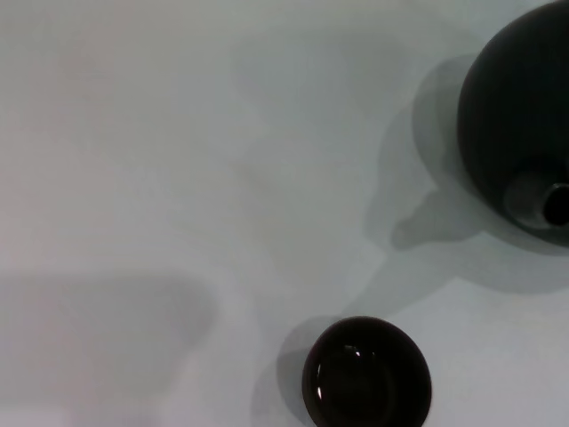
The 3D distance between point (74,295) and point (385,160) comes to 16.4cm.
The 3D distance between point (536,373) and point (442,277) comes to 5.8cm.
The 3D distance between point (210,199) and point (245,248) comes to 3.0cm.
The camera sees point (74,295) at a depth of 22.7cm.
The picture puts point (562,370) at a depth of 25.2cm.
